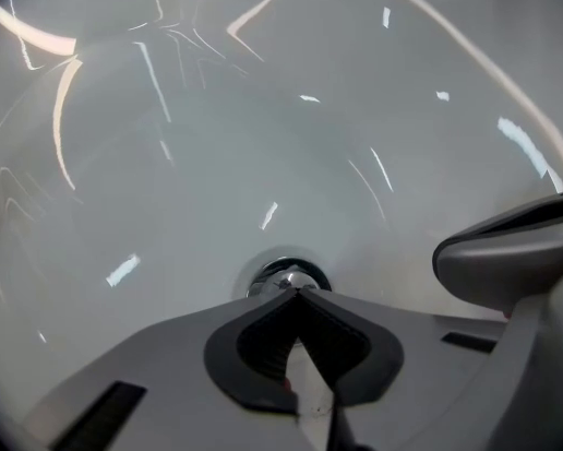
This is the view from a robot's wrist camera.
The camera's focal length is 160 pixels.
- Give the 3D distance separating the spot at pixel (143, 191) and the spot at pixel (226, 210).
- roughly 8.2 cm
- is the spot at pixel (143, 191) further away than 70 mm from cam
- yep
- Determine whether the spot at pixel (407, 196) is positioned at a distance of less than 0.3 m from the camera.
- yep
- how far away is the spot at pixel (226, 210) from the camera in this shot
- roughly 12.9 cm
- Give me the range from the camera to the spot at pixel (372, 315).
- roughly 6.8 cm
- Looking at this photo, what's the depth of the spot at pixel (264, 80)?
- roughly 13.5 cm
